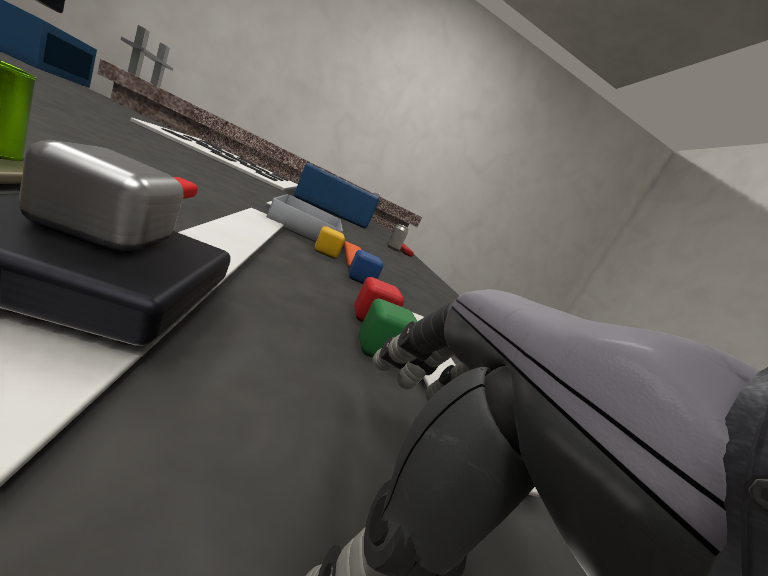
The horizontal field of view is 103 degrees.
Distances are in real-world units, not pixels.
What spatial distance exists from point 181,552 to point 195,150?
1518 millimetres

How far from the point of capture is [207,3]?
3.690m

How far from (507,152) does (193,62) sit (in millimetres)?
4490

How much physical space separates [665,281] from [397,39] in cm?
520.9

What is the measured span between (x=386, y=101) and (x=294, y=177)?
10.030 ft

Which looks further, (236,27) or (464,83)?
(464,83)

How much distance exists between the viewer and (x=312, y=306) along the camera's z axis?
35.9 centimetres

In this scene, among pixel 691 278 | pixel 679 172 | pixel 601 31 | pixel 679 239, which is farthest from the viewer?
pixel 679 172

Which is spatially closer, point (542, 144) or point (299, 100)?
point (299, 100)

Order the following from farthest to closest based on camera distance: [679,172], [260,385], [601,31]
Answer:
[679,172] > [601,31] > [260,385]

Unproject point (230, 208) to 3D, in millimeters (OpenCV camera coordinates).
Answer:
(-313, -162, 626)

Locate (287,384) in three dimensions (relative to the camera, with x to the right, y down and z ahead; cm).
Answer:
(-6.8, 6.8, 21.6)

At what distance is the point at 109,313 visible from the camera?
0.506ft

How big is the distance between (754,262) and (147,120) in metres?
6.239

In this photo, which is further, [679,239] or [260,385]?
[679,239]

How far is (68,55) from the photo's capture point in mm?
1636

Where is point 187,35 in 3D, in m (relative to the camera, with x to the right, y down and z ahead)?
(-2.406, -3.092, 3.758)

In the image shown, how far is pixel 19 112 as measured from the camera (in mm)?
301

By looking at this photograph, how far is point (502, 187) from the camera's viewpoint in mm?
4987

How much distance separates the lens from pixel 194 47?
3.806 meters

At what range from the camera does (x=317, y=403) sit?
0.212 meters

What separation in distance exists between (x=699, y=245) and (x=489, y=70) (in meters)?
3.913

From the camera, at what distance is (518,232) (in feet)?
17.351
